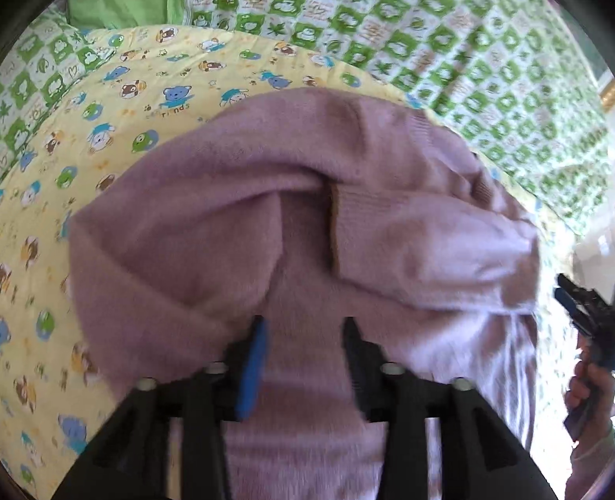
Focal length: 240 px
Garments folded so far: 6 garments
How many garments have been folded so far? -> 6 garments
Checking: how far is the lilac knitted sweater at 239,232 from my camera right now? -> 0.145 meters.
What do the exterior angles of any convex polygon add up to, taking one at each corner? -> They always add up to 360 degrees.
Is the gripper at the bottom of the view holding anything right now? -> No, its jaws are open and don't appear to be holding anything.
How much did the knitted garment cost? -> I can't tell from the photo.
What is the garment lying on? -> It is lying on a pale yellow fabric printed with little cartoon animals.
